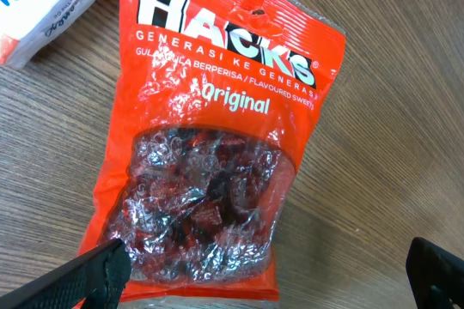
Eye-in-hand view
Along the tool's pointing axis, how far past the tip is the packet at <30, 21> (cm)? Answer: 2.4 cm.
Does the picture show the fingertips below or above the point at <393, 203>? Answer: Below.
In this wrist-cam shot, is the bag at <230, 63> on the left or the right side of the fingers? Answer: Left.
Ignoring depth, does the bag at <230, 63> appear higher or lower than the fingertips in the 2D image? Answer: Higher.
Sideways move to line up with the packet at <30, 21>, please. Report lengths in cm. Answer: 7.3 cm to the left.
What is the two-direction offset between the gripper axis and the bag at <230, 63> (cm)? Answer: 1.5 cm to the left, 5.6 cm up.
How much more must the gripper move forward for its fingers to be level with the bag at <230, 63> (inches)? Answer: 1.9 in.
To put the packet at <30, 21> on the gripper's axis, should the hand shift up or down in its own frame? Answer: Up.
